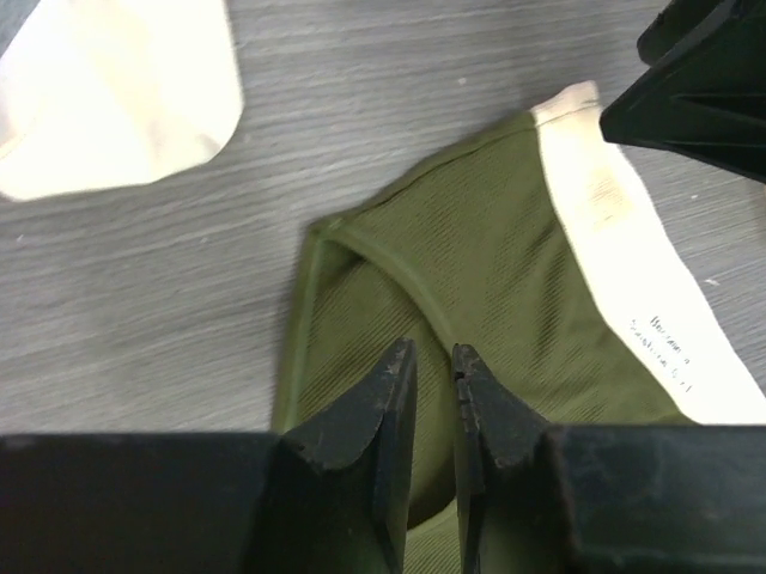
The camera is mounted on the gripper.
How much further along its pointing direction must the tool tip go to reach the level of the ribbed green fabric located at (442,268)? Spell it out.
Seven centimetres
